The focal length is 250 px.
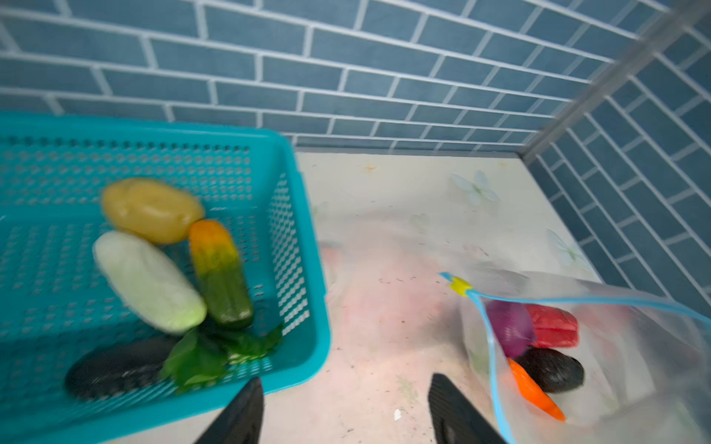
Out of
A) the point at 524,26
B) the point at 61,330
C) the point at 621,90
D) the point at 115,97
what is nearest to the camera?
the point at 61,330

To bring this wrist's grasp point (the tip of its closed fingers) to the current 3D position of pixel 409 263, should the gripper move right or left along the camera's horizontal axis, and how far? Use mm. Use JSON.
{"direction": "right", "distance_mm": 103}

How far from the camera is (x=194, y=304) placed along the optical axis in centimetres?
23.4

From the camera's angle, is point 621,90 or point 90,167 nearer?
point 90,167

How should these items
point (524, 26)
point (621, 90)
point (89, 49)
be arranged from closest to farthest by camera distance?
point (89, 49) → point (524, 26) → point (621, 90)

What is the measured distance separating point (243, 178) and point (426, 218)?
31.5 centimetres

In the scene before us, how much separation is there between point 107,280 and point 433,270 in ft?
1.428

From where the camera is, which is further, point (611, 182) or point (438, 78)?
point (611, 182)

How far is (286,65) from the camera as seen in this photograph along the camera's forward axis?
13.76 inches

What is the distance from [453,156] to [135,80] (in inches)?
22.70

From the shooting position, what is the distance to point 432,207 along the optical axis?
478 millimetres

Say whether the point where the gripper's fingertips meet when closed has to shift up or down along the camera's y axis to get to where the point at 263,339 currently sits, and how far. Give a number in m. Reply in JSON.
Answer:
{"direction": "down", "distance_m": 0.051}

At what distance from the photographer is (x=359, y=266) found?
0.377 m

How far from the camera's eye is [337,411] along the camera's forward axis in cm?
28.6

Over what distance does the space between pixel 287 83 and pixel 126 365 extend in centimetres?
37.3

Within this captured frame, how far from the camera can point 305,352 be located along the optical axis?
0.217 meters

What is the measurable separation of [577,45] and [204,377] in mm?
732

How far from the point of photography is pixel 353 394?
29.8 cm

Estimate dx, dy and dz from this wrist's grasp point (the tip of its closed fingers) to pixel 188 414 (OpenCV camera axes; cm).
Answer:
(-10.6, 5.8, 7.5)

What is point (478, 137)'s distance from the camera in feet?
1.978

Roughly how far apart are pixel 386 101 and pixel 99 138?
0.397 m

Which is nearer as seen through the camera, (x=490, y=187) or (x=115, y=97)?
(x=115, y=97)

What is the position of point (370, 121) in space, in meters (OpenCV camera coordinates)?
(0.045, -0.215, 0.472)

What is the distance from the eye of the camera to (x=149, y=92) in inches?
13.16

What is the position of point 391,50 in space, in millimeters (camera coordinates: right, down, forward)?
(68, -267, 371)

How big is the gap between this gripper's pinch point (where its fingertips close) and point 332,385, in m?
0.229

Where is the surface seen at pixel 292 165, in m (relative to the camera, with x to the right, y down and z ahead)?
(-0.063, -0.083, 0.291)
